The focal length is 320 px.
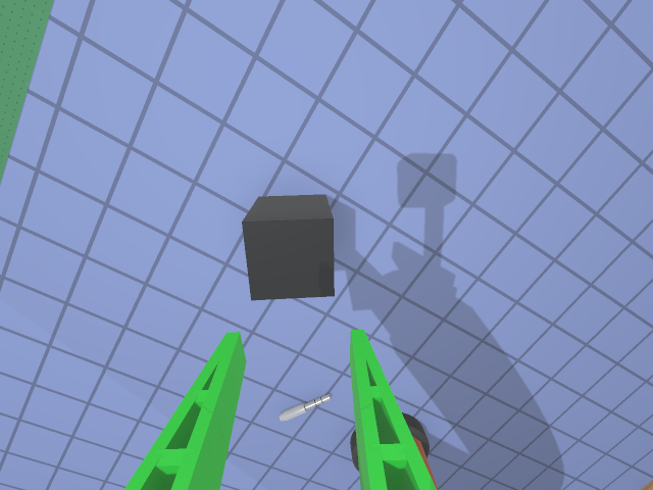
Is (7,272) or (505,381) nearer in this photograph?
(7,272)

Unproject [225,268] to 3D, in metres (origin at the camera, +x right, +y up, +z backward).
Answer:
(-0.092, -0.022, -0.289)

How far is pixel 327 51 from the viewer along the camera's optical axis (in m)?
0.234

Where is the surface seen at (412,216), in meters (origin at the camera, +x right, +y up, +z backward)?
(0.077, 0.025, -0.283)

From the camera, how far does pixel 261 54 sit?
0.232 m

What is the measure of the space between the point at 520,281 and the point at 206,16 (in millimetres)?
350

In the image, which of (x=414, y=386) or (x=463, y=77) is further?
(x=414, y=386)

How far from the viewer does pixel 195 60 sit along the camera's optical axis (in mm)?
230

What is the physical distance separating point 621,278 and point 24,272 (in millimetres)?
564

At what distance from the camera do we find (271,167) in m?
0.260

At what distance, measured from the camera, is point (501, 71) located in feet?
0.807

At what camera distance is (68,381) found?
1.052ft

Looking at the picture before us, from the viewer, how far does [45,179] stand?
25.2 cm

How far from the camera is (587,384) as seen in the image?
36.8cm

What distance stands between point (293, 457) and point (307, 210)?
322mm

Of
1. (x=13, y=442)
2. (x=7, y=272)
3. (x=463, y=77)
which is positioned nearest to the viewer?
(x=463, y=77)

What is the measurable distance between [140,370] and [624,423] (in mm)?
574
